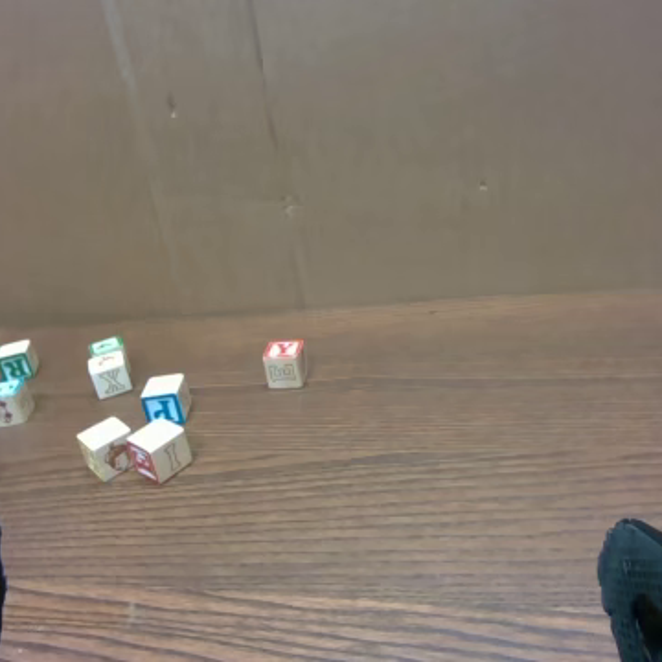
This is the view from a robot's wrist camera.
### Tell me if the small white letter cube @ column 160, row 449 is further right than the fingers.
no

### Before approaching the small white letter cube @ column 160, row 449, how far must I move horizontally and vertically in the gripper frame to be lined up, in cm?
10.9 left, then 17.5 down

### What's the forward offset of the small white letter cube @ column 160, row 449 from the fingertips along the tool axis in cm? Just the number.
26.6

